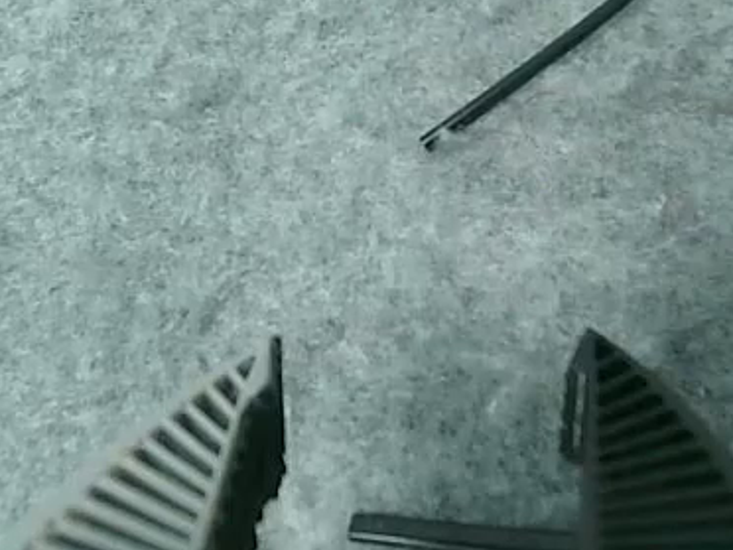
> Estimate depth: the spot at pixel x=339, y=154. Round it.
about 19 cm
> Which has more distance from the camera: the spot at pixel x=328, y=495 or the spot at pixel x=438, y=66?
the spot at pixel x=438, y=66
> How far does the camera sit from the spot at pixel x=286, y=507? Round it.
about 17 cm
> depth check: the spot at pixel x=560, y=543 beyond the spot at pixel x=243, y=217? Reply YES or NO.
NO
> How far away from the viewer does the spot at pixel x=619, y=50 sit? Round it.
about 19 cm
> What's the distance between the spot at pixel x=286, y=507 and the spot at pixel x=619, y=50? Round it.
about 12 cm
